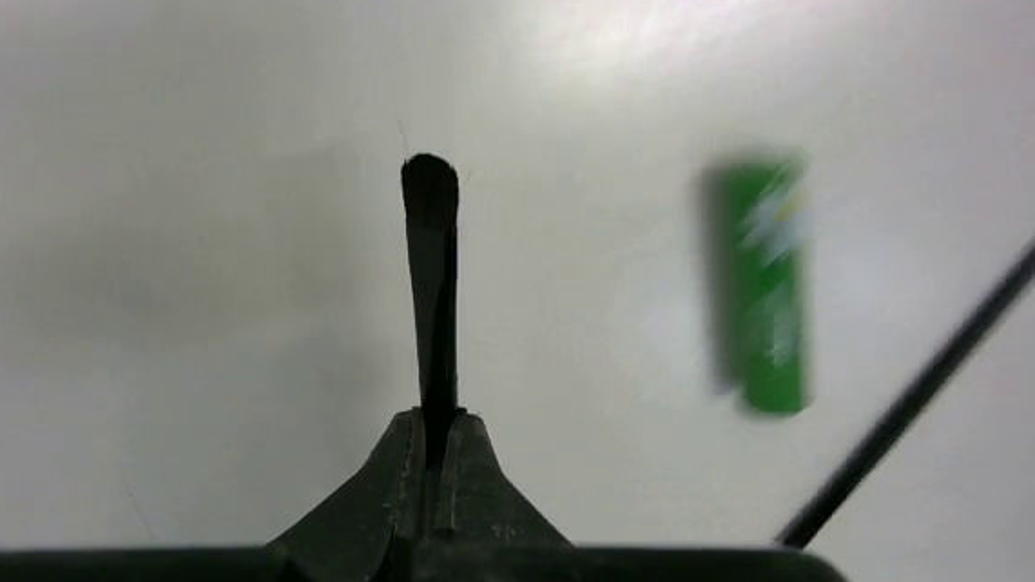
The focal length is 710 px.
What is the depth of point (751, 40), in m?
0.164
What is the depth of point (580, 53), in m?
0.163
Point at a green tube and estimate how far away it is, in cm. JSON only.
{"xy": [762, 187], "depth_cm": 16.4}
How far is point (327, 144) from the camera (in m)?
0.168
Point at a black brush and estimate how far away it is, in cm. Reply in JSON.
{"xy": [426, 174], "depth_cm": 11.5}
